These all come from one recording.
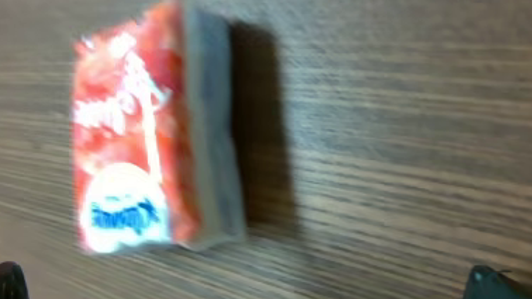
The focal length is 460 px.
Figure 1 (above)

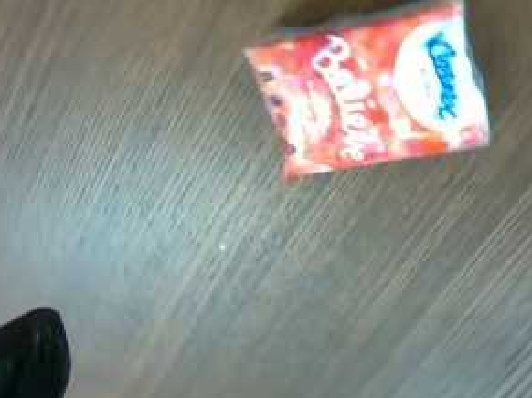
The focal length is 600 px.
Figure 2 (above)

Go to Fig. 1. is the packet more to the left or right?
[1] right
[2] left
2
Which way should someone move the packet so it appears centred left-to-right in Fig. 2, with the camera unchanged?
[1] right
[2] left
2
